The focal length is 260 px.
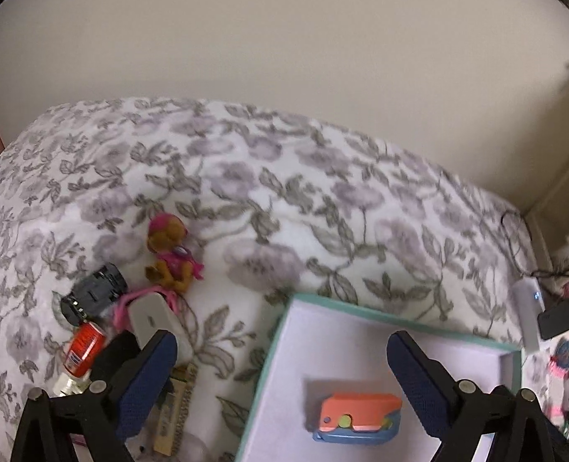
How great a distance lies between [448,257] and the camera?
0.917ft

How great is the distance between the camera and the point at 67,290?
0.20 metres

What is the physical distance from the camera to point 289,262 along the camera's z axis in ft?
0.81

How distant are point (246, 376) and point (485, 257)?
358 millimetres

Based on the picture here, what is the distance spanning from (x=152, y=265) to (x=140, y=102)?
40.1cm

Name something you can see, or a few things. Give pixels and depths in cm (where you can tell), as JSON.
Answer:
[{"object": "black toy car", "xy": [94, 295], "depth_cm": 17.9}, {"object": "small red can", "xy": [84, 349], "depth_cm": 15.2}, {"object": "white charger", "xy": [152, 320], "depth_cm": 14.5}, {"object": "gold-patterned bar", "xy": [175, 411], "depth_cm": 14.0}, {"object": "shallow teal-rimmed white box", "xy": [277, 353]}]

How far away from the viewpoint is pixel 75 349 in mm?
149

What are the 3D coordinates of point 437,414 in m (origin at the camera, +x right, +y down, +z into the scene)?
(0.052, 0.059, 0.057)

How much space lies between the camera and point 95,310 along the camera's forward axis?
17.9 centimetres

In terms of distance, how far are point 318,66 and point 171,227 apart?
346mm

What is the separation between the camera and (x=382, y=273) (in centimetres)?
25.4

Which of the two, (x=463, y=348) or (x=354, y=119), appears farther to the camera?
(x=354, y=119)

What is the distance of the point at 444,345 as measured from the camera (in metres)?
0.21

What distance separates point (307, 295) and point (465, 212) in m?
0.32

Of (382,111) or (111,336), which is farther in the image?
(382,111)

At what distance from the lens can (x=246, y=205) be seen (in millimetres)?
275

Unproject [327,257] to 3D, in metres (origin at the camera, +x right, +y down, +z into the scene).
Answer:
(0.043, 0.026, 0.256)
